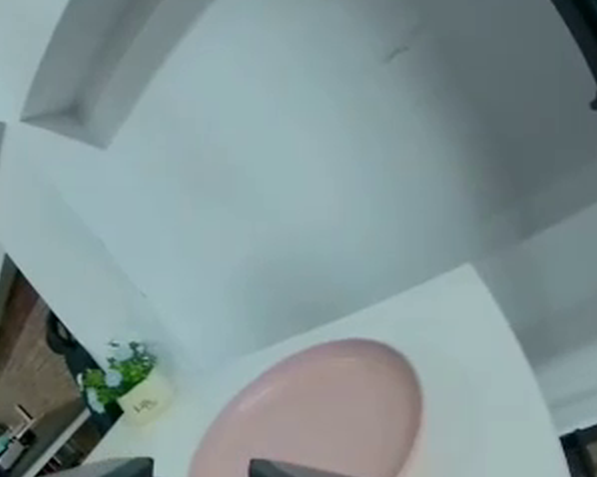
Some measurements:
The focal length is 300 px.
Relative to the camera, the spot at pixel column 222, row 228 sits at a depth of 68 centimetres.
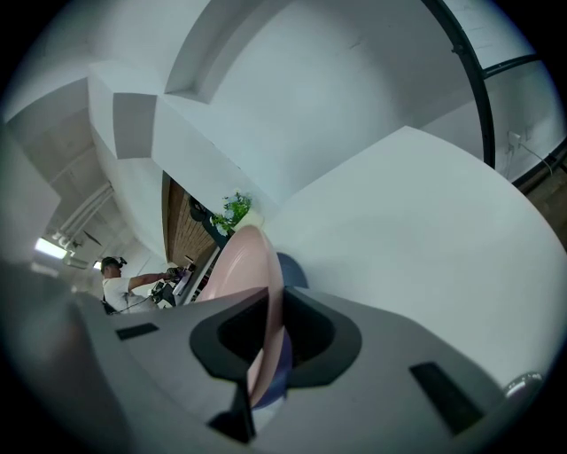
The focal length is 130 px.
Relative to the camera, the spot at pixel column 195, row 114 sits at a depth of 37 centimetres.
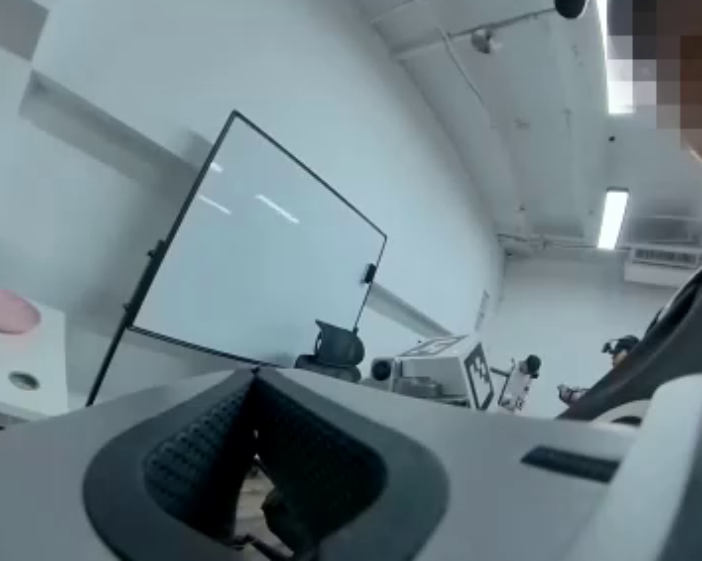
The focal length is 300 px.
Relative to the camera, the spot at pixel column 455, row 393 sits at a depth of 23 centimetres.
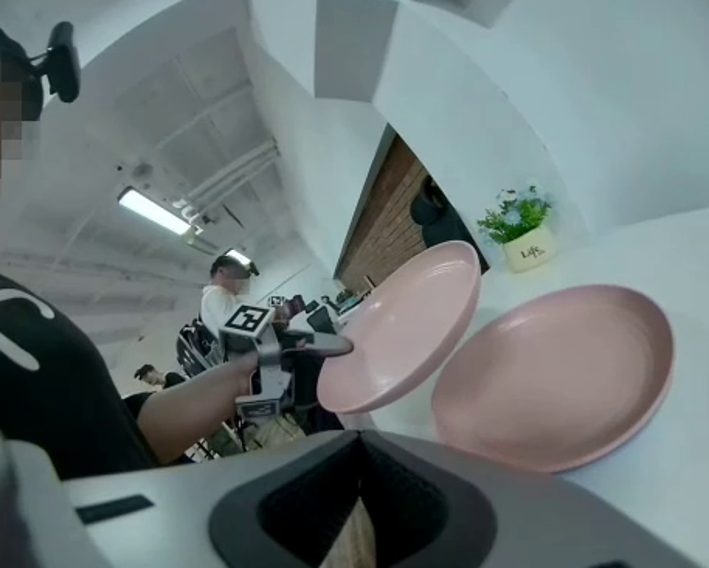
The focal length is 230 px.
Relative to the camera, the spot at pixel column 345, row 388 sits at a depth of 28 centimetres.
